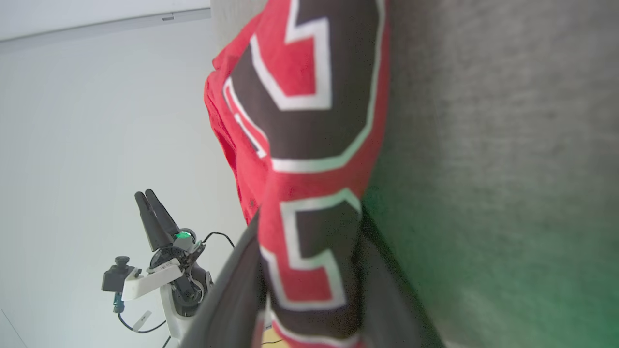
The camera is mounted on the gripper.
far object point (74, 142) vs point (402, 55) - Point (74, 142)
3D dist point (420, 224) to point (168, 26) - 98.8 centimeters
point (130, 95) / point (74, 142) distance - 22.1 centimeters
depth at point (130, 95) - 76.8 centimeters
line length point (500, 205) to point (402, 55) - 4.9 centimeters
